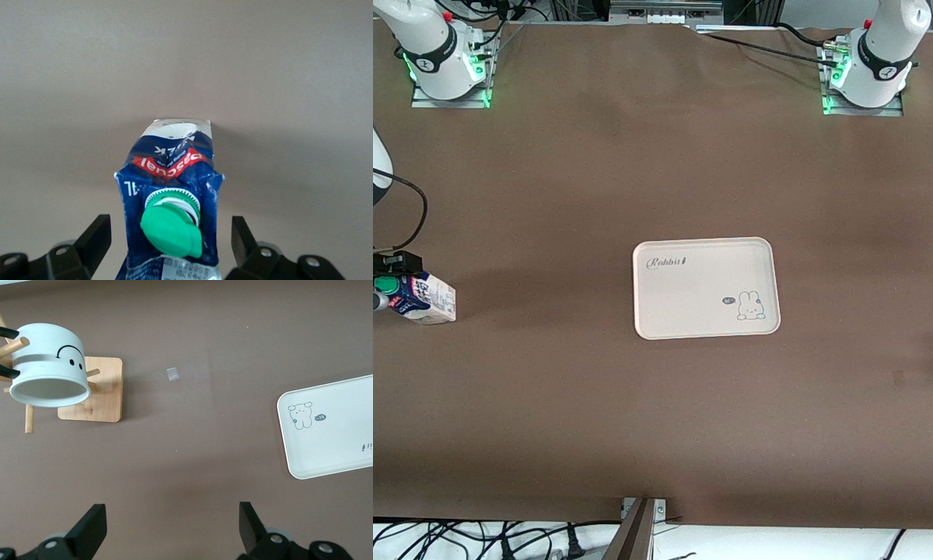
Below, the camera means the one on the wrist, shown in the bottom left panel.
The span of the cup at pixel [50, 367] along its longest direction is 4.7 inches.
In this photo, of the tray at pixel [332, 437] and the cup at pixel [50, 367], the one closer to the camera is the cup.
